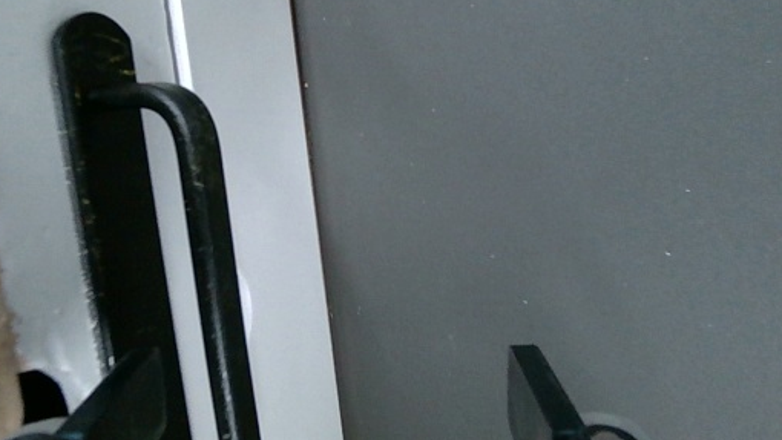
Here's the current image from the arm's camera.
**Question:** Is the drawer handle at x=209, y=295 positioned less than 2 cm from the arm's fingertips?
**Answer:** no

